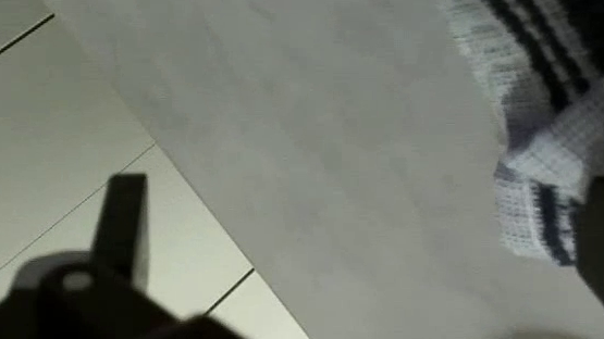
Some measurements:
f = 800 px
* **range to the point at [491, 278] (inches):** 12
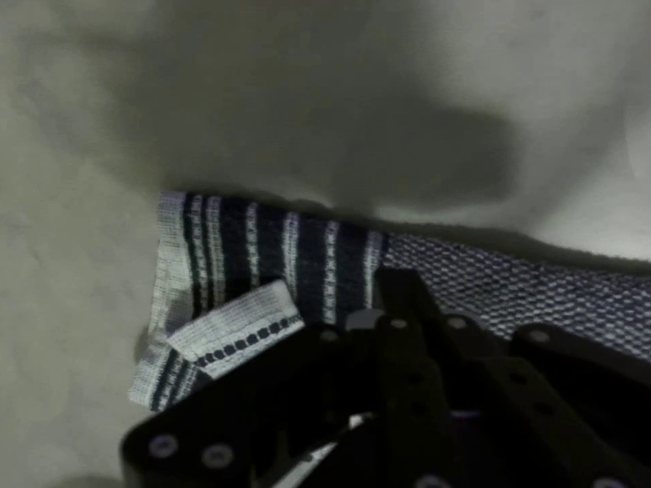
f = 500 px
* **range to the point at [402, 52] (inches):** 8
